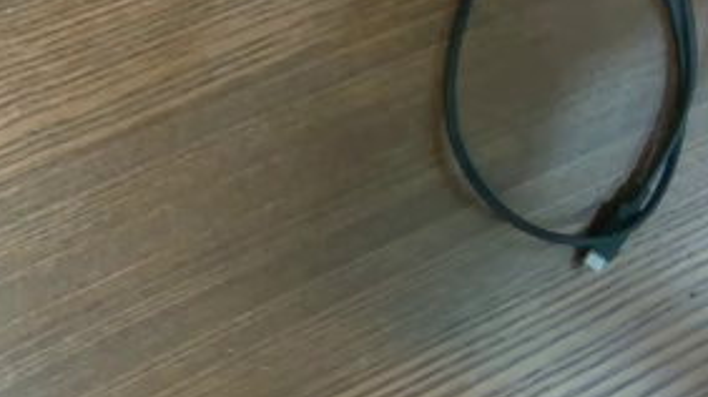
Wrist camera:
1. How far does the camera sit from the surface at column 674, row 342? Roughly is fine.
~38 centimetres
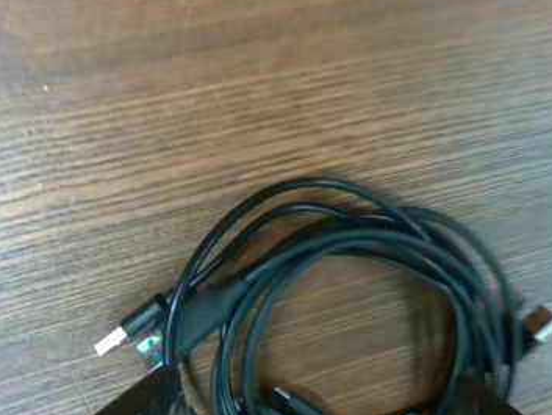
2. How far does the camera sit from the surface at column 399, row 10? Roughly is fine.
~19 centimetres
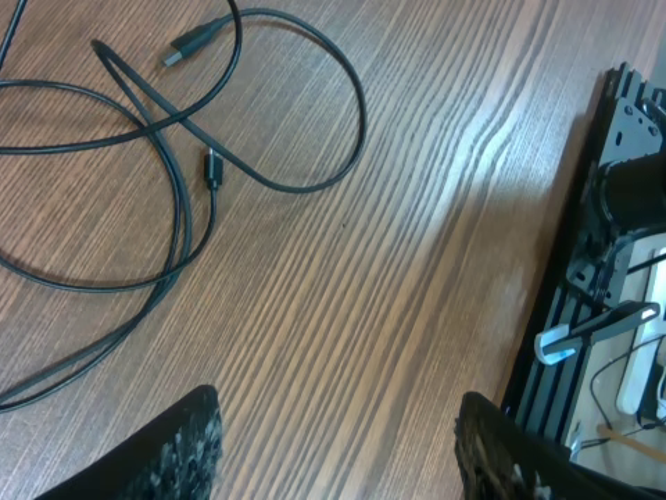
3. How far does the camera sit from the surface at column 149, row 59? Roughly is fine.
~30 centimetres
